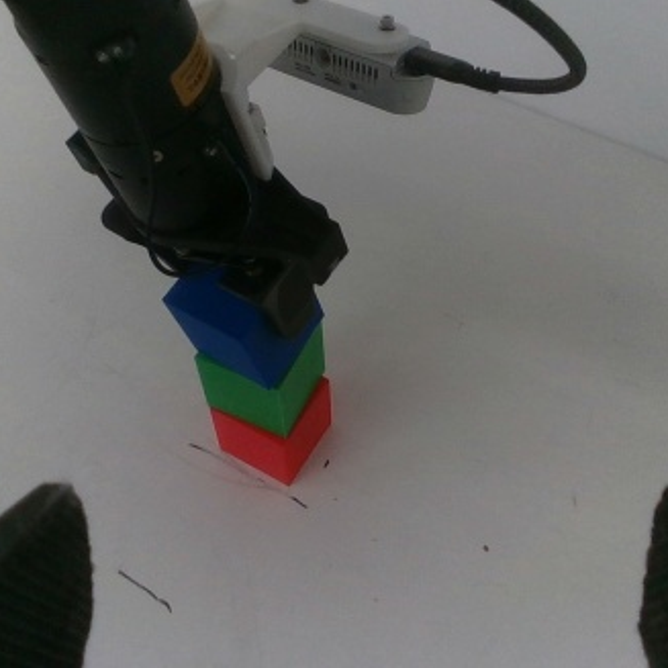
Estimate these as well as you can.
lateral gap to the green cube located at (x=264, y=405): 0.035 m left
